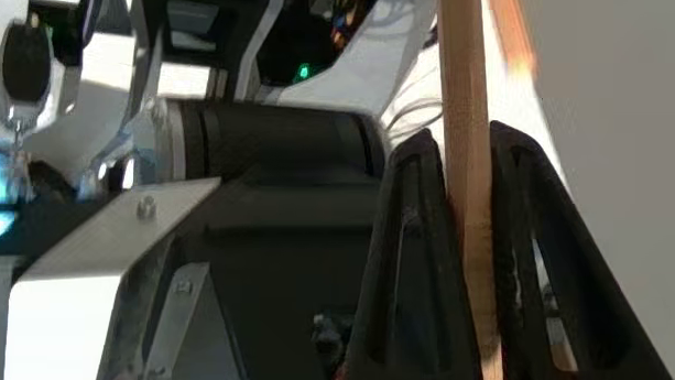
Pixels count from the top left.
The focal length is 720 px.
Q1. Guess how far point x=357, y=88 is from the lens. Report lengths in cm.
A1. 89.0

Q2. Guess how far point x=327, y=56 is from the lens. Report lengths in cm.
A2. 85.2

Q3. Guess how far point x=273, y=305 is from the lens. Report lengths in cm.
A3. 40.1

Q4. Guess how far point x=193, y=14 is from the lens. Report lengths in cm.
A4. 77.3

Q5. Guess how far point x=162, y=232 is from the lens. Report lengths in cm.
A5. 41.0

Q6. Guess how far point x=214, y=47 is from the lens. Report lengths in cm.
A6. 79.7

